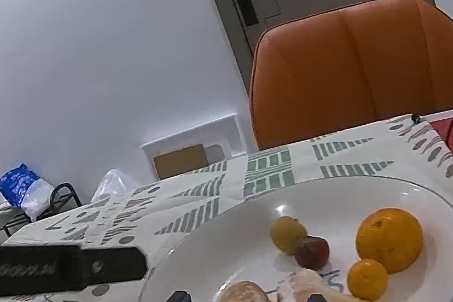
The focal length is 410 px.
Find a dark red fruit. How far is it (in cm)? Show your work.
Position in the image: (312, 251)
Edge pixels: (295, 249), (329, 256)
Size in the image = sqrt((329 - 295)^2 + (256 - 249)^2) = 35 px
Real size ≈ 2.4 cm
Distance = focal length * real size / size in the image = 410 * 2.4 / 35 = 28.1 cm
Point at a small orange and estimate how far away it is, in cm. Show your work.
Position in the image: (366, 278)
Edge pixels: (347, 273), (387, 285)
Size in the image = sqrt((387 - 347)^2 + (285 - 273)^2) = 42 px
Real size ≈ 2.4 cm
Distance = focal length * real size / size in the image = 410 * 2.4 / 42 = 23.4 cm
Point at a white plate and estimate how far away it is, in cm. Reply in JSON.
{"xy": [230, 248], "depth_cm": 31.4}
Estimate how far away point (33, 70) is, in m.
1.713
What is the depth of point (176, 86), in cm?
171.2
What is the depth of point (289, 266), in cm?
29.3
